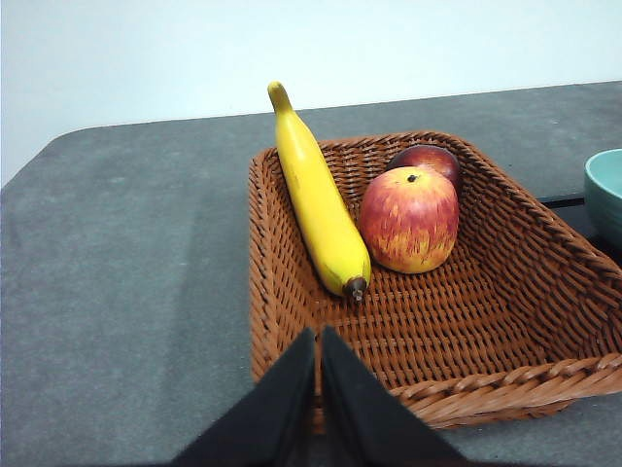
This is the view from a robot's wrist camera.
Of the spot at pixel column 73, row 161 and the darker red fruit at column 428, row 159, the one sitting further away is the spot at pixel column 73, row 161.
The 3D distance between the spot at pixel column 347, row 427 and the wicker basket at column 293, row 322 comes to seventeen centimetres.
Between the wicker basket at column 293, row 322 and the red apple at column 408, row 219, the one more in the foreground is the wicker basket.
